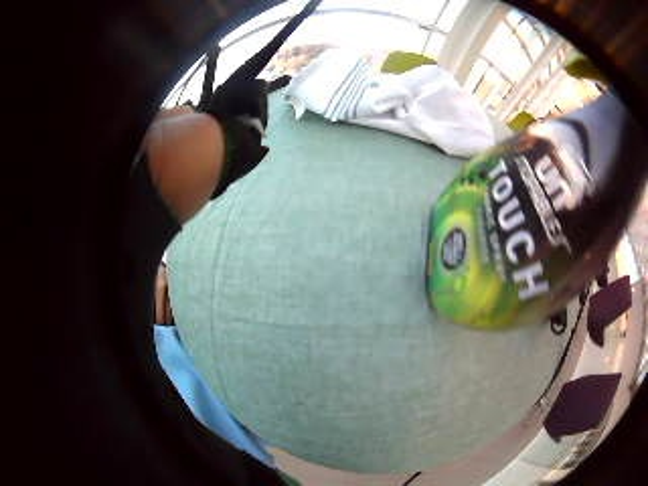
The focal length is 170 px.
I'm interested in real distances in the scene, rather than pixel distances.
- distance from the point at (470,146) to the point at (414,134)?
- 8.6 centimeters.
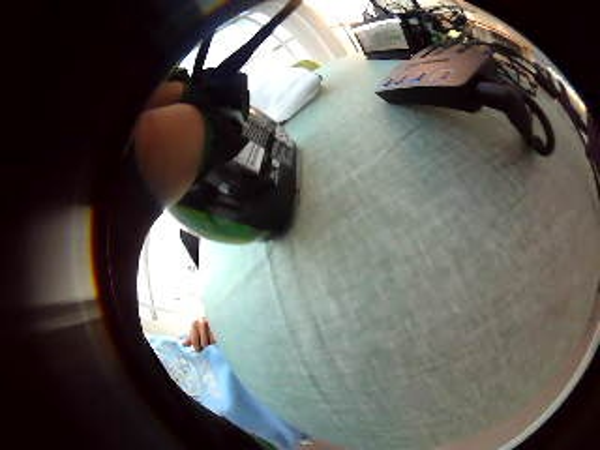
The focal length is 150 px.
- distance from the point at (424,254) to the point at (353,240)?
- 4.0 centimeters.
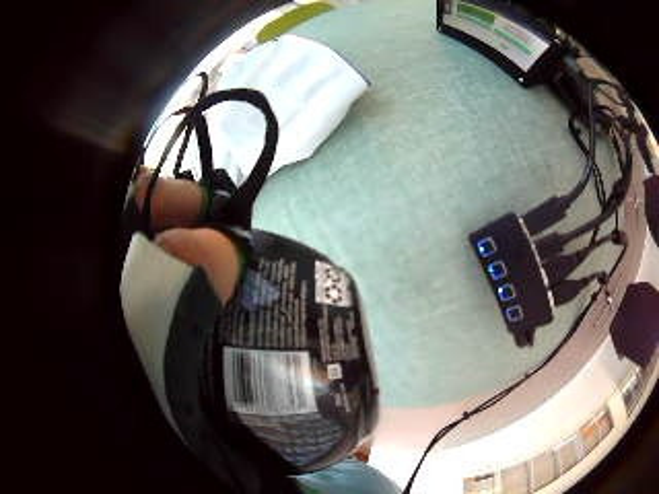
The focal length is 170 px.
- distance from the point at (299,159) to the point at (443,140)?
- 13.0 centimeters.
